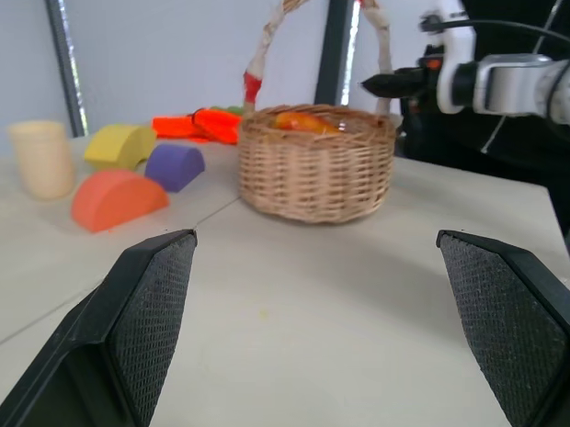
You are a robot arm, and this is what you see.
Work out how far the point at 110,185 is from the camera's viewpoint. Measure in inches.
16.2 in
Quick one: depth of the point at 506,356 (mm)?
71 mm
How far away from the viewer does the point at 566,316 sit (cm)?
6.0 cm
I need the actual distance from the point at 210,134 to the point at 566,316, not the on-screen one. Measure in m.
0.723 m
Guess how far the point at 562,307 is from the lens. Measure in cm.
6.1 cm
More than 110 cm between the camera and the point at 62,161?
no
